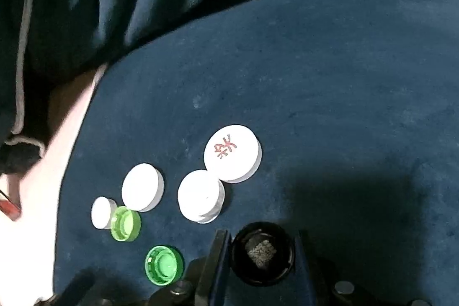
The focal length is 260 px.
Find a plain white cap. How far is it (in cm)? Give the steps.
Pixel: (202, 196)
Endpoints: (192, 221), (209, 171)
Span in the image = sqrt((209 - 192)^2 + (221 - 171)^2) = 53 px
True span ≈ 3.8 cm
Depth = focal length * true span / span in the image = 260 * 3.8 / 53 = 18.6 cm
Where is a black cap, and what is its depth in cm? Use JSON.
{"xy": [262, 253], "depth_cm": 11.5}
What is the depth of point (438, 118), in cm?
14.4
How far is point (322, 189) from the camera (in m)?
0.163
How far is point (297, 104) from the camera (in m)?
0.184
